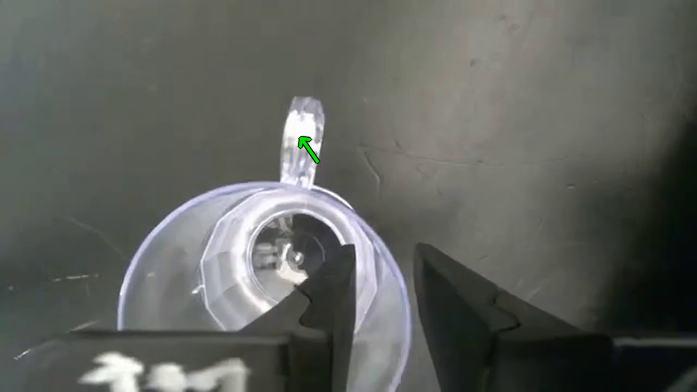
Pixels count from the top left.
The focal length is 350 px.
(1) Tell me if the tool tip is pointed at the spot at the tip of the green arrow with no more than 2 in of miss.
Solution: Yes
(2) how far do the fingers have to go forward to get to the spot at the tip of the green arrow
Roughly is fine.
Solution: Approx. 3 in.
